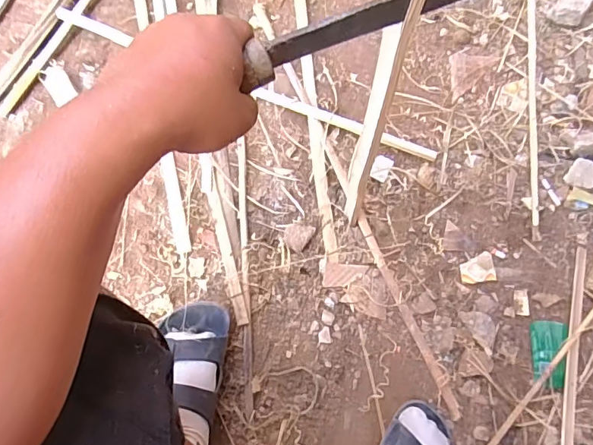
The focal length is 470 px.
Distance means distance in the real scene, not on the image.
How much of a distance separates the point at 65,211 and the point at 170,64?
0.103m

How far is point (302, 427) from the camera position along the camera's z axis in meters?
0.664

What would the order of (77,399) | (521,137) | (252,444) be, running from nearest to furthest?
(77,399)
(252,444)
(521,137)

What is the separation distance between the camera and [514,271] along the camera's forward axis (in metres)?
0.765

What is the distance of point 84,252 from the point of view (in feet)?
0.810

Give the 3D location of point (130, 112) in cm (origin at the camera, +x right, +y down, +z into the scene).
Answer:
(-8.7, -5.8, 25.0)

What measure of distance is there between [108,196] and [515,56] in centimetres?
92.0

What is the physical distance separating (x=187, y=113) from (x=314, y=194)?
55.4cm

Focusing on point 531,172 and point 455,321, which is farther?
point 531,172

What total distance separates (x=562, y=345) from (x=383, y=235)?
32.4 cm

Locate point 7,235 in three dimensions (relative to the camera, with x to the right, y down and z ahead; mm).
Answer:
(-136, 6, 224)

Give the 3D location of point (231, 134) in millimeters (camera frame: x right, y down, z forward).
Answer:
(-43, -58, 309)

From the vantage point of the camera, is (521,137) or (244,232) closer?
(244,232)

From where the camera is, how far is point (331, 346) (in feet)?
2.329

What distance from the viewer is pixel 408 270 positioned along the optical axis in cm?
76.0

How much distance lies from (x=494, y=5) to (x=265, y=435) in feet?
3.087

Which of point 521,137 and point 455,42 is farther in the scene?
point 455,42

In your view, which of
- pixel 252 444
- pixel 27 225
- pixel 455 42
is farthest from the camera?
pixel 455 42

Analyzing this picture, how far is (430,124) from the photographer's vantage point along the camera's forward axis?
0.866 metres

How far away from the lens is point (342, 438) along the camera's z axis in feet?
2.246

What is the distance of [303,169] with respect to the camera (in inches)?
33.03

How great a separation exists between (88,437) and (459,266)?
623 mm

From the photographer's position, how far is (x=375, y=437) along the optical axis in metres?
0.688
